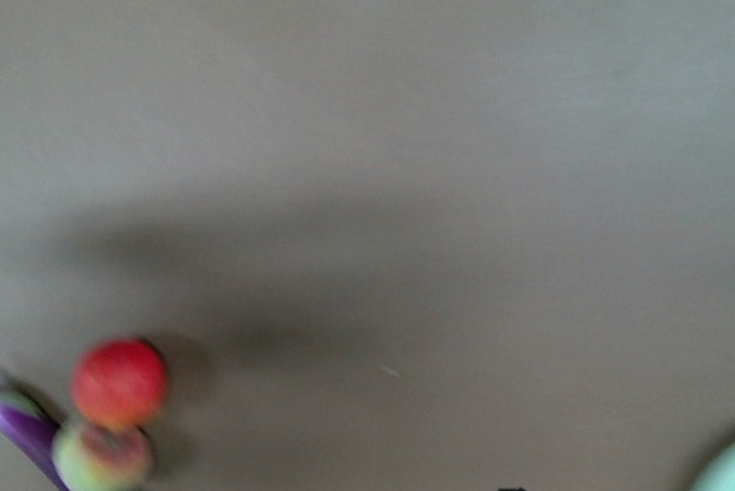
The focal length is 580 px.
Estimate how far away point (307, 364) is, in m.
0.524
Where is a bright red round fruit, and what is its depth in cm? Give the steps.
Position in the image: (118, 385)
Edges: (72, 384), (166, 384)
Size in the image = 166 − 72 = 94 px
Real size ≈ 8.4 cm
Depth = focal length × real size / size in the image = 580 × 8.4 / 94 = 51.8 cm
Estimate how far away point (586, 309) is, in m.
0.466
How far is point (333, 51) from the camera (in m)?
0.454
